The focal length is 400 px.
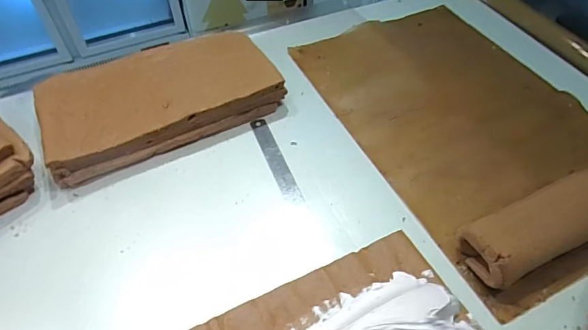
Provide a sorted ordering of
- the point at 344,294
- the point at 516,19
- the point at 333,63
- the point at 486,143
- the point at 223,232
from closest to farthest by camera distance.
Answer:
the point at 344,294 → the point at 223,232 → the point at 486,143 → the point at 333,63 → the point at 516,19

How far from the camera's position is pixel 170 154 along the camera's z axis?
0.655 metres

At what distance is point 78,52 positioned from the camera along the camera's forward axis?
206.3 cm

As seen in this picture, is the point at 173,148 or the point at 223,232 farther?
the point at 173,148

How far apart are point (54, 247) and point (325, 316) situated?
0.372 metres

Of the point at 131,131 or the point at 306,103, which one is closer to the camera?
the point at 131,131

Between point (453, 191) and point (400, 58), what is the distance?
1.030ft

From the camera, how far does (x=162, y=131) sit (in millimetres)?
617

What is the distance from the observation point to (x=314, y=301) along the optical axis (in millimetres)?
481

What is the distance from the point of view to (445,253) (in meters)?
0.540

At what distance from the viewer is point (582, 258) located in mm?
518

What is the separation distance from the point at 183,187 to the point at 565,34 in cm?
83.4

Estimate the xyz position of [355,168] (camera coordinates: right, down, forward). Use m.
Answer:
(0.095, 0.006, 0.627)

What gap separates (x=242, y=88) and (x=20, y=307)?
0.424m

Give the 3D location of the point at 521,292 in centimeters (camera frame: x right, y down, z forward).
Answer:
(27.8, 15.6, 49.5)

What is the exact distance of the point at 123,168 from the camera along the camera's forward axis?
63.2cm

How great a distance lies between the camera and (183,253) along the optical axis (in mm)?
560

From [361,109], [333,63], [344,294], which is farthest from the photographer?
[333,63]

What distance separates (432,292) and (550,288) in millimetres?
167

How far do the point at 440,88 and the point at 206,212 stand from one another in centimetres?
45.7

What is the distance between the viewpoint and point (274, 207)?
0.593m

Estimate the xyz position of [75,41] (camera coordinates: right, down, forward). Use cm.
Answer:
(-109.6, -61.7, 202.8)

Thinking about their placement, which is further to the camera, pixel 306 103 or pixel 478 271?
pixel 306 103
